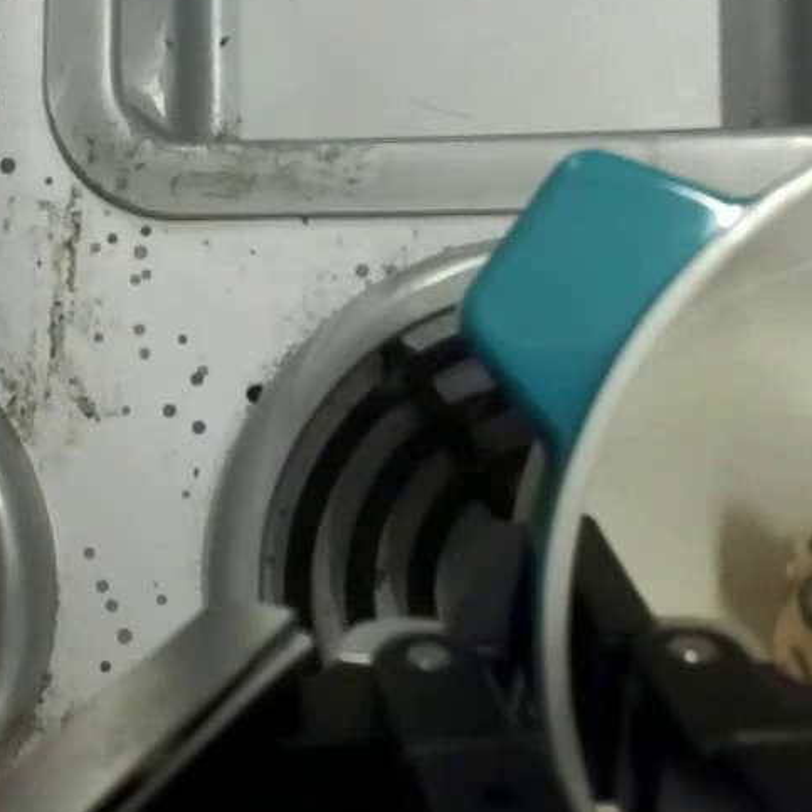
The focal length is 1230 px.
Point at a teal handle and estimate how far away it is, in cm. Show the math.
Pixel: (617, 221)
Opposite edges: (505, 387), (660, 171)
Span in pixels = √((660 − 505)² + (387 − 171)²) = 266 px
Real span ≈ 3.4 cm
Distance = focal length × real span / span in pixels = 1230 × 3.4 / 266 = 15.7 cm
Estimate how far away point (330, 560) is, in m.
0.249
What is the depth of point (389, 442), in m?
0.246
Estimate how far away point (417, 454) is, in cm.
24.5
